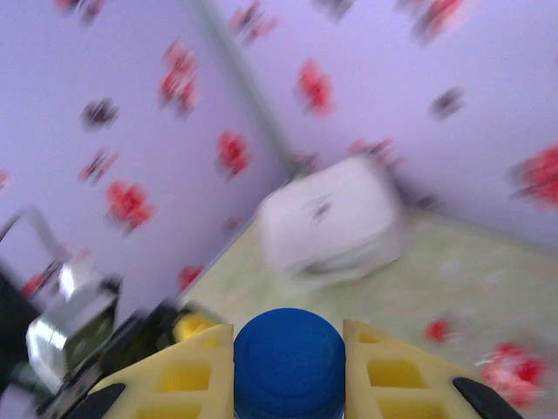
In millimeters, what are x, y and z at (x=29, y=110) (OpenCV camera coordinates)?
(-435, -172, 579)

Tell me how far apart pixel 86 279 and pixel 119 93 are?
54.4cm

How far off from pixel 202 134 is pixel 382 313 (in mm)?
543

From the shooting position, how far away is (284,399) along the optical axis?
0.067 metres

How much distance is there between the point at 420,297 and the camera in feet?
1.782

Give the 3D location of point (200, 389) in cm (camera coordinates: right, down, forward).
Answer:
(-1.7, 3.7, 6.9)

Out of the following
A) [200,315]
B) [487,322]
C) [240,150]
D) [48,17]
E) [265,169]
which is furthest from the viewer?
[265,169]

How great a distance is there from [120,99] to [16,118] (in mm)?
175

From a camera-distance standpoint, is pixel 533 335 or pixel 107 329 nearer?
pixel 107 329

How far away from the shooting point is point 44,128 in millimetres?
600

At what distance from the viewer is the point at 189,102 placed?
2.454ft

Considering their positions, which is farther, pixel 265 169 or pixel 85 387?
pixel 265 169

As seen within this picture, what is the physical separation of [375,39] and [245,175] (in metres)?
0.483

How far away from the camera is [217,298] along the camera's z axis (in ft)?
2.419

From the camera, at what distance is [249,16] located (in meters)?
0.651

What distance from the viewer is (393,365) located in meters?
0.068

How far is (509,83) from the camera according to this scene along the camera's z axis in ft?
1.360

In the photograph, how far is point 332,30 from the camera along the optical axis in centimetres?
54.4

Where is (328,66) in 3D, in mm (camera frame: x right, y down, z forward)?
(84, -257, 608)

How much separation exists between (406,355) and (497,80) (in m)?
0.473

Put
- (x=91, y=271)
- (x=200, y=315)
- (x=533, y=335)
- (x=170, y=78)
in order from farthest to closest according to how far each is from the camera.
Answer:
(x=170, y=78), (x=533, y=335), (x=200, y=315), (x=91, y=271)

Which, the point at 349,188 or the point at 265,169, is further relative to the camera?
the point at 265,169

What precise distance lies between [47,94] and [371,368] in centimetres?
71.5
